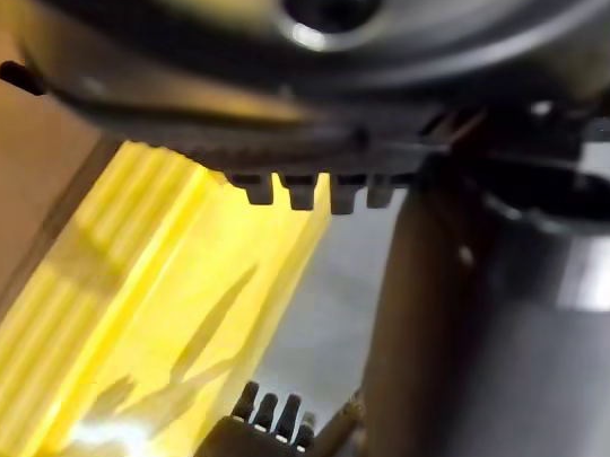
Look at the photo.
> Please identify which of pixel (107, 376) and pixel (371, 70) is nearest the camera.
Pixel (371, 70).
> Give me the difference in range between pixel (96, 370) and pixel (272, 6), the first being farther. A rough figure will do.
5 in.
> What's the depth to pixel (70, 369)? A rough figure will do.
6 in.
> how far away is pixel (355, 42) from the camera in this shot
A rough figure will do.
2 in.
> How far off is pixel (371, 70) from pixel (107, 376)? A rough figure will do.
8 in.
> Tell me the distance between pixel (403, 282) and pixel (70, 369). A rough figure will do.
7 in.
